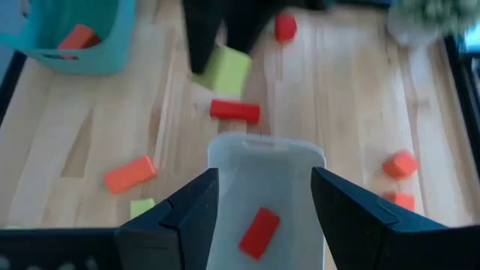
Input: Relative to the hand, does the yellow-green cube at 222,78 fall on the left or right? Tell me briefly.
Output: My answer: left.
Input: What forward distance along the gripper's axis separates the fingertips from the red block at 260,232? Tell me briefly.
Output: 15.6cm from the fingertips.
Input: In a straight line, how far is the white plastic tray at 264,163 from the fingertips? Tell me briefly.
Output: 24.6cm away.
